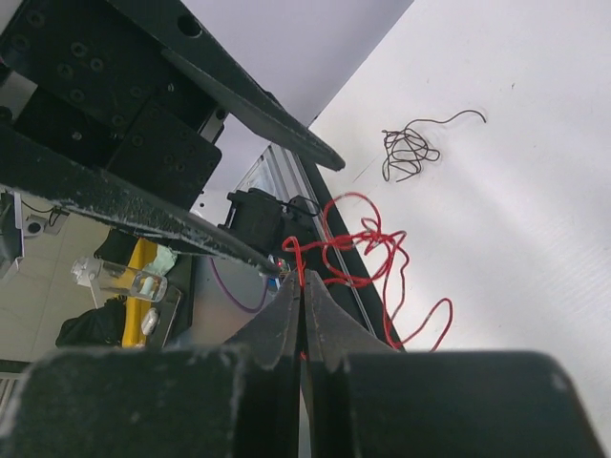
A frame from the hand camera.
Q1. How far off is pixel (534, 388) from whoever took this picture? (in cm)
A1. Somewhere near 3.1 centimeters.

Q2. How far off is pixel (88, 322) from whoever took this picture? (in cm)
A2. Somewhere near 223.1 centimeters.

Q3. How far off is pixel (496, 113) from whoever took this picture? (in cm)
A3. Somewhere near 42.4 centimeters.

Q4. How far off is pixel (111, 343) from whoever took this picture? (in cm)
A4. Somewhere near 214.9 centimeters.

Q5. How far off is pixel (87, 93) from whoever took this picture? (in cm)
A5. Somewhere near 13.9 centimeters.

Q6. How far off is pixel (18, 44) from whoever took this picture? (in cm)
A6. Somewhere near 12.7 centimeters.

